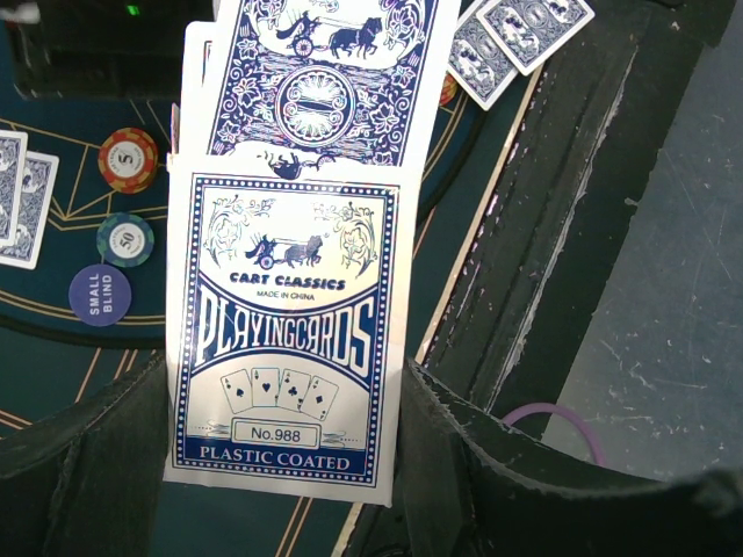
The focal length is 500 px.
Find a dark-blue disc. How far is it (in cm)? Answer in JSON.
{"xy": [100, 294], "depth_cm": 37.6}
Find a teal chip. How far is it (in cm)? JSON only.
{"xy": [125, 239], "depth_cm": 37.2}
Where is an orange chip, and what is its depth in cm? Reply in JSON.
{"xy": [129, 159], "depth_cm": 36.0}
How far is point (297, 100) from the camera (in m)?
0.134
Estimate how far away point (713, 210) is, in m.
0.404
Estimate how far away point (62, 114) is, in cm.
38.0
